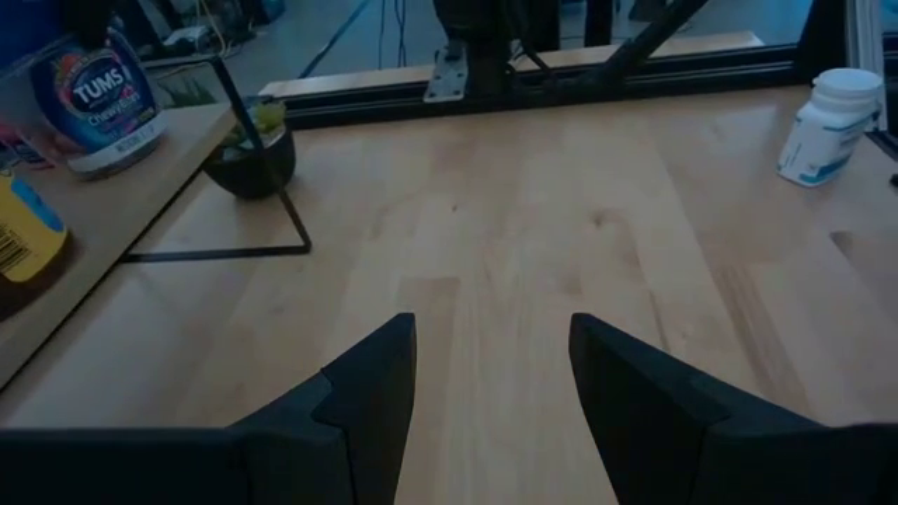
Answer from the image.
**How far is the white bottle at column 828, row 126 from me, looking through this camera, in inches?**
Roughly 13.7 in

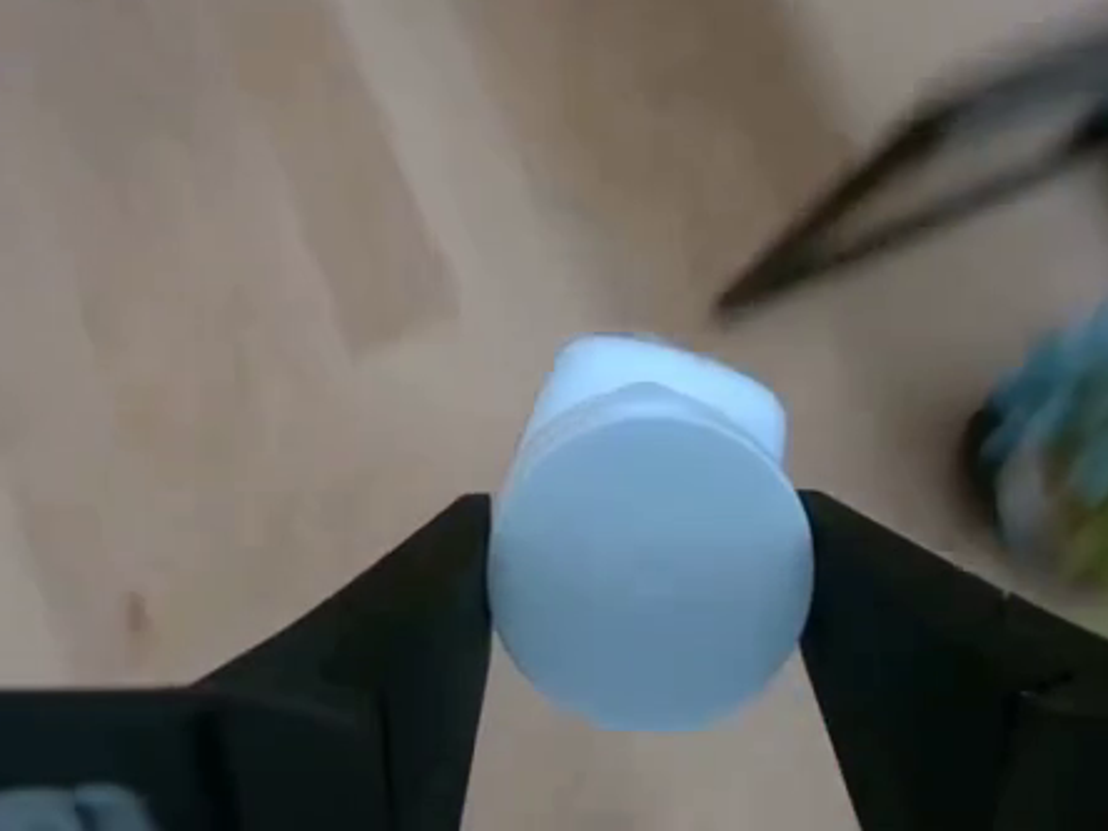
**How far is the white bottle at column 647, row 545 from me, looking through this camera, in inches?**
Roughly 3.6 in

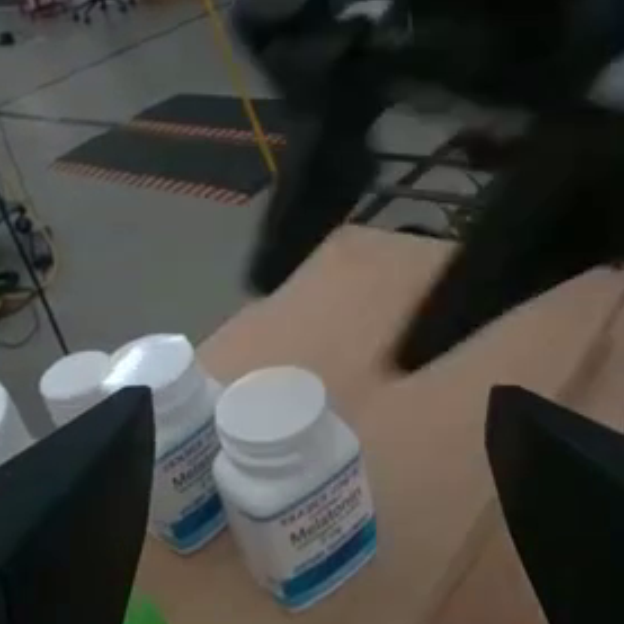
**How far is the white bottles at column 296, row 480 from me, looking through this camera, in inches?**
Roughly 9.7 in

